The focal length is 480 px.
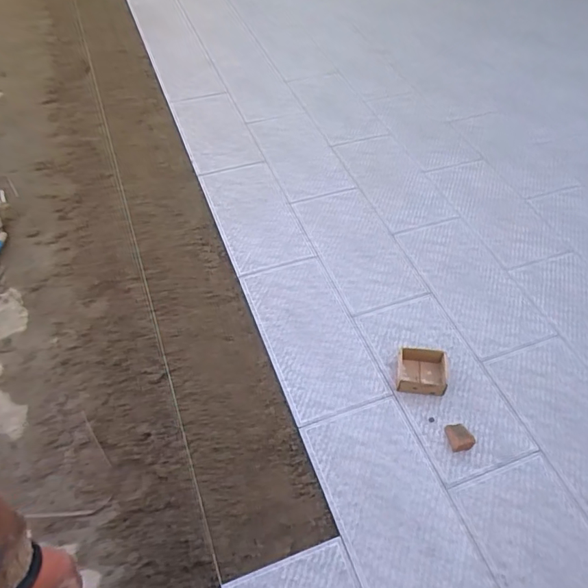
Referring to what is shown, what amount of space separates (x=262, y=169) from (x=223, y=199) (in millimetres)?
217

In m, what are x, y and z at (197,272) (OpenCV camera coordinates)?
(-0.333, -0.073, 1.688)

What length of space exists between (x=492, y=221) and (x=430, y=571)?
1.304m

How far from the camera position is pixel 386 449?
128.7 centimetres

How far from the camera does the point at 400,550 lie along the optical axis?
113.1 centimetres

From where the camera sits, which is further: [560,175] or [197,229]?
[560,175]

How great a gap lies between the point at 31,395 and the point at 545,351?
1.622 metres

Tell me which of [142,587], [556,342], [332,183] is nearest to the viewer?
[142,587]

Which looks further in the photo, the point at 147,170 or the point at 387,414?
the point at 147,170

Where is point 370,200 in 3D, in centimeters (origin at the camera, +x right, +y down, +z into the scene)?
(30.0, -36.4, 190.5)

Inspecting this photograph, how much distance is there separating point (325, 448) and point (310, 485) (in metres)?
0.105

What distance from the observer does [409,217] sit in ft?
6.144

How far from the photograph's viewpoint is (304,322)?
5.084 feet

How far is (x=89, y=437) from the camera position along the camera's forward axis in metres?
1.438

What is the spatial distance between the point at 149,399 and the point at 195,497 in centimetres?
32.4

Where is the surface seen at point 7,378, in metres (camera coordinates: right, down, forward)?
(-0.918, 0.273, 1.573)

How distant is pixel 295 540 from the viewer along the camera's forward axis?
1150 mm

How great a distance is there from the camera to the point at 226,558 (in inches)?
44.21

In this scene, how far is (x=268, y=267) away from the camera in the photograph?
1706 mm

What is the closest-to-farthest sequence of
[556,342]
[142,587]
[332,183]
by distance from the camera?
[142,587]
[556,342]
[332,183]

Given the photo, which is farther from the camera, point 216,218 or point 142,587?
point 216,218

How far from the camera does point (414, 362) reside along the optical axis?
1442 mm

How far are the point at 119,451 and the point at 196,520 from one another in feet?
1.072
